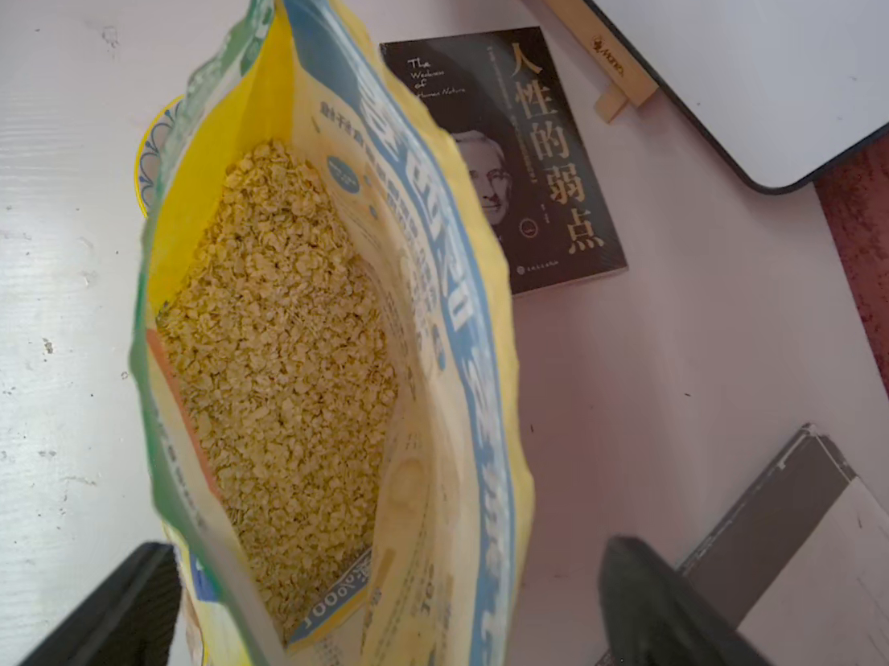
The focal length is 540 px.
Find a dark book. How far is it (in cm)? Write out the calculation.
Position in the image: (485, 84)
Endpoints: (460, 36), (551, 284)
Size in pixels = √((551 − 460)² + (284 − 36)²) = 264 px
True size ≈ 20.5 cm
Depth = focal length × true size / size in pixels = 540 × 20.5 / 264 = 41.9 cm
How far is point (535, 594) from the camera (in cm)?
35.1
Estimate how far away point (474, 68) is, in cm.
44.4
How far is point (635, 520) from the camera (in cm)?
37.7
